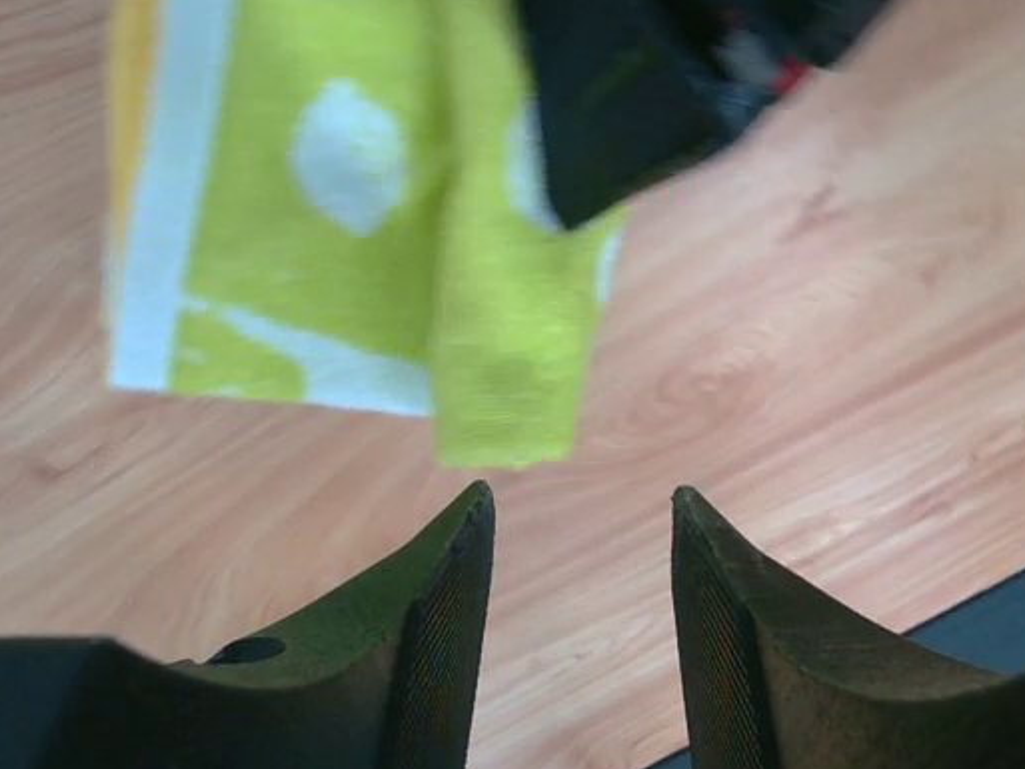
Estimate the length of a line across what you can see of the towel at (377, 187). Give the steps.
Real size ≈ 13.6 cm
Opposite edges: (110, 131), (619, 238)
Size in the image = √((619 - 110)² + (238 - 131)²) = 520 px
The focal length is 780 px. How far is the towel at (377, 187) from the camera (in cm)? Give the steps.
Depth = focal length · real size / size in the image = 780 · 13.6 / 520 = 20.4 cm
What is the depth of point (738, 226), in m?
0.252
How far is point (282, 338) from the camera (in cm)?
21.8
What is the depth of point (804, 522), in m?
0.312
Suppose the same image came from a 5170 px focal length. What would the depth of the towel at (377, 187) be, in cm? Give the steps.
Depth = focal length · real size / size in the image = 5170 · 13.6 / 520 = 135.2 cm
